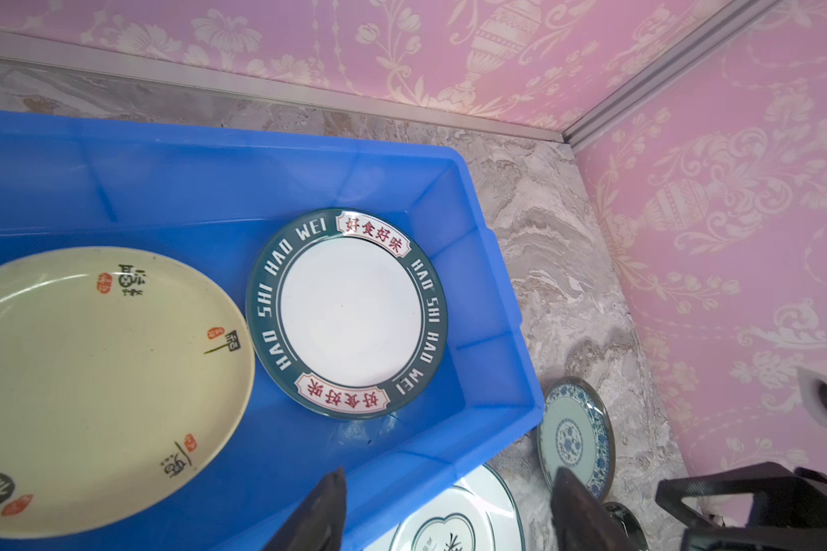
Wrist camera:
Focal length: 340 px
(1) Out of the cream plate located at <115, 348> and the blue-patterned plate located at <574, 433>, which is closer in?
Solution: the cream plate
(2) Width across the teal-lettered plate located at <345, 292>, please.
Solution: 18 cm
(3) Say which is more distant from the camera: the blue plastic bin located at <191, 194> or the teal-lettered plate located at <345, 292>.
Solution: the teal-lettered plate
